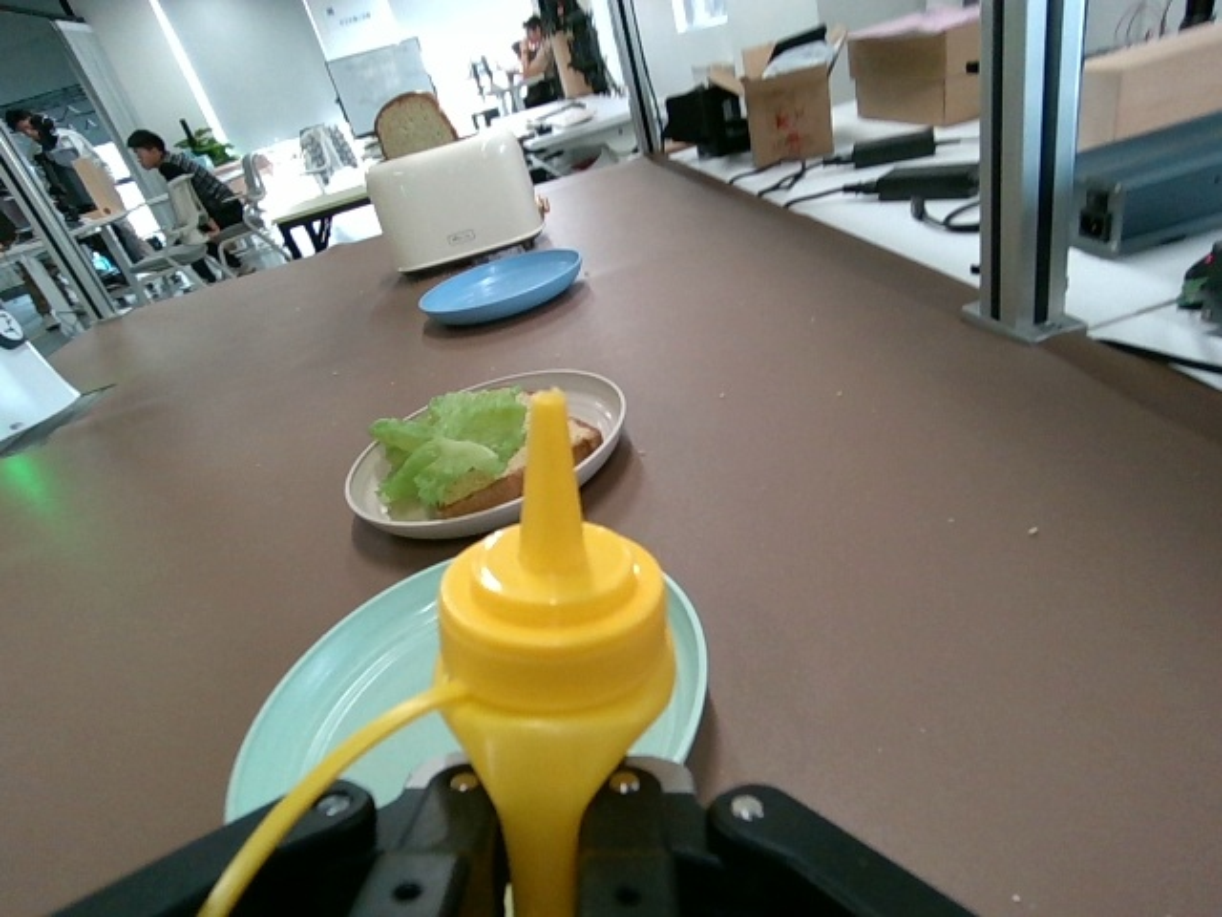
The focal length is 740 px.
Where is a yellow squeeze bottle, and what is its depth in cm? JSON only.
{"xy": [558, 648], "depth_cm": 10.3}
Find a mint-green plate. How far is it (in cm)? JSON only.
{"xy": [375, 660], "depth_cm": 35.7}
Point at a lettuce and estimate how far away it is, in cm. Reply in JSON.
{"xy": [426, 444], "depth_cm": 47.8}
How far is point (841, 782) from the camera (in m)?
0.26
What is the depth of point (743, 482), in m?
0.43
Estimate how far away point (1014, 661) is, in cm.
28.1
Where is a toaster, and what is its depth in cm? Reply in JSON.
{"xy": [451, 201], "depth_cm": 104.1}
